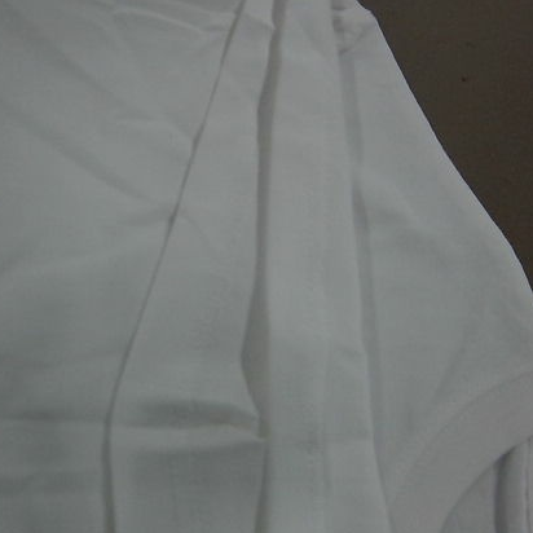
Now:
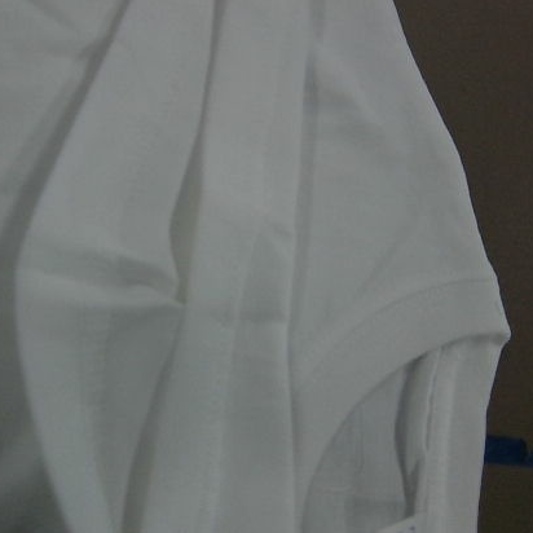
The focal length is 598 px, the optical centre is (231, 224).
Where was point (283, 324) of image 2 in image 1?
[368, 439]
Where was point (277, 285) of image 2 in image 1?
[356, 403]
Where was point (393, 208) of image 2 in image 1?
[456, 309]
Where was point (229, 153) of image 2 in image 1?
[294, 285]
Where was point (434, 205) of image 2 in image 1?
[495, 299]
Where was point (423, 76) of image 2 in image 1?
[464, 176]
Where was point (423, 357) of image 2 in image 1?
[511, 452]
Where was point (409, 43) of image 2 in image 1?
[445, 148]
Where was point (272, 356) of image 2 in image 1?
[361, 473]
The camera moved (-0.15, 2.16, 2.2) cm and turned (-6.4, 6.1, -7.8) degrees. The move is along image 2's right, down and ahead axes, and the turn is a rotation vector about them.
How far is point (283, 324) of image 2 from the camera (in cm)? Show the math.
Same point in image 1: (368, 439)
Lens distortion: small
Without the rotation = (368, 439) rotated by (6.4, -6.1, 7.8) degrees = (275, 375)
Parallax in y = 375 − 324 = 51 px
Pixels from centre = 375 − 224 = 151 px
Depth = (focal length × move down − pixels from centre × move ahead) ÷ parallax = (598 × 2.16 − 151 × 2.2) ÷ 51 = (1291.68 − 332.2) ÷ 51 = 959.48 ÷ 51 = 18.8 cm
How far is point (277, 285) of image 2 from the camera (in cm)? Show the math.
Same point in image 1: (356, 403)
Lens distortion: small
Without the rotation = (356, 403) rotated by (6.4, -6.1, 7.8) degrees = (269, 341)
Parallax in y = 341 − 285 = 56 px
Pixels from centre = 341 − 224 = 117 px
Depth = (focal length × move down − pixels from centre × move ahead) ÷ parallax = (598 × 2.16 − 117 × 2.2) ÷ 56 = (1291.68 − 257.4) ÷ 56 = 1034.28 ÷ 56 = 18.5 cm
